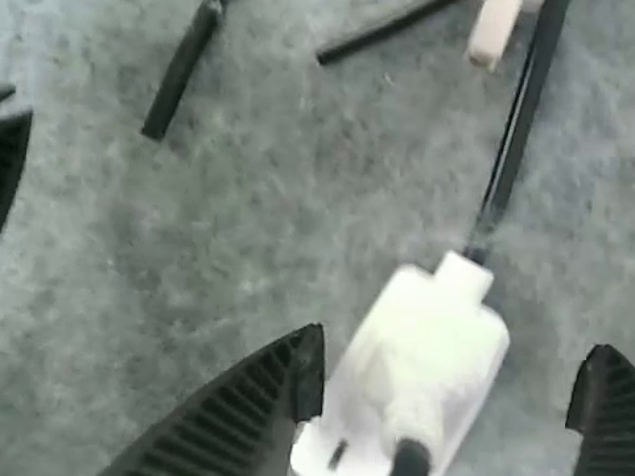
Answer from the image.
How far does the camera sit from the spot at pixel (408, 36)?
~13.9 cm.
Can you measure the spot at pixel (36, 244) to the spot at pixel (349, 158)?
~8.5 cm.
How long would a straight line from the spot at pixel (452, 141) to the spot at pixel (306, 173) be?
~3.7 cm.
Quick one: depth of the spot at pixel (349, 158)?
~14.7 cm.
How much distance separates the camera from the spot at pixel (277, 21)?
~14.3 cm.
